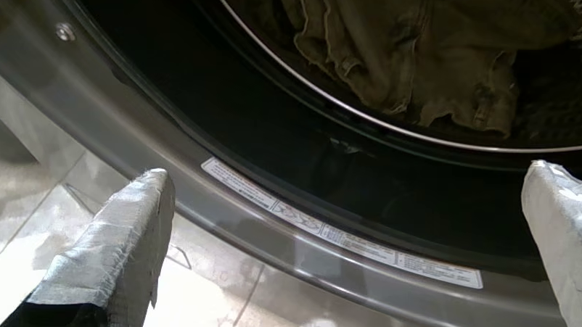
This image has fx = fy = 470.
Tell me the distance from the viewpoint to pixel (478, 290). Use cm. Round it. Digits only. 34
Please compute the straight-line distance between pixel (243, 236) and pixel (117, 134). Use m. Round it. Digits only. 0.12
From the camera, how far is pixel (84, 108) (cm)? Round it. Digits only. 33
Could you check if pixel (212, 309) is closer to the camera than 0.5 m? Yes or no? no
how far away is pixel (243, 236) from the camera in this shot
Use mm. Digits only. 375
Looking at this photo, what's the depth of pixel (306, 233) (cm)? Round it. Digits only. 37
